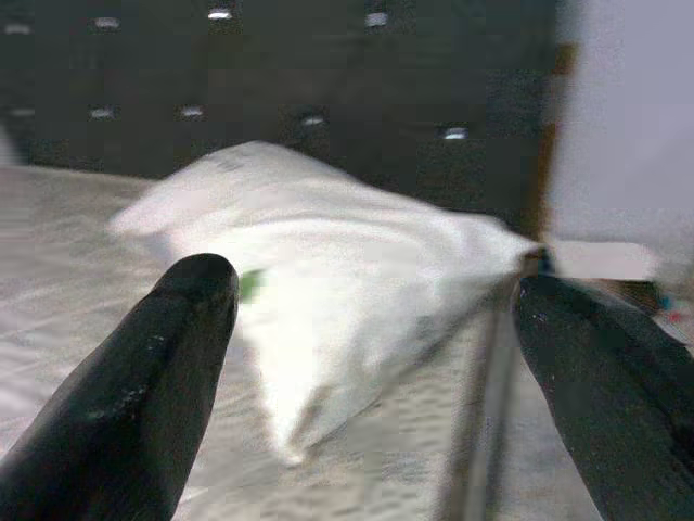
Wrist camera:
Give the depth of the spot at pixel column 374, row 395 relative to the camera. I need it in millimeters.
494 mm
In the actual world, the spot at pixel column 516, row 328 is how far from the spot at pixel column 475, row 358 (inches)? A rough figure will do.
19 in
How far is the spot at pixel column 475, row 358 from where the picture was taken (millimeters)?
559 mm
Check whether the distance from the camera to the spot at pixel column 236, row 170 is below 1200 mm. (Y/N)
Y
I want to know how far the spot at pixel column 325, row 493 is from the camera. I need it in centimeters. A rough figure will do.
42 cm
